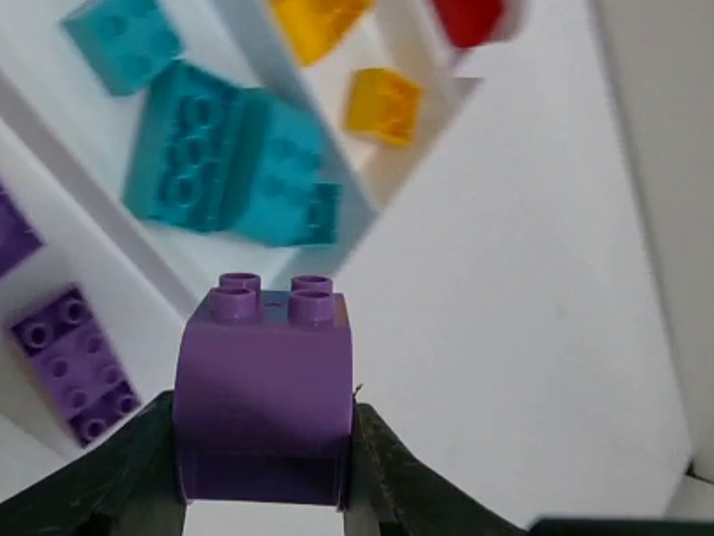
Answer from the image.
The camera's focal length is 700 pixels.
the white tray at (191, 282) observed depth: 30.2cm
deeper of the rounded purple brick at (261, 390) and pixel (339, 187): pixel (339, 187)
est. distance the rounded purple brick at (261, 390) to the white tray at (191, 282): 18.9cm
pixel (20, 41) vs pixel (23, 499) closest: pixel (23, 499)
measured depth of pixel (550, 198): 55.4cm
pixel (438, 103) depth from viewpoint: 38.5cm
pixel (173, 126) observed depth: 27.4cm
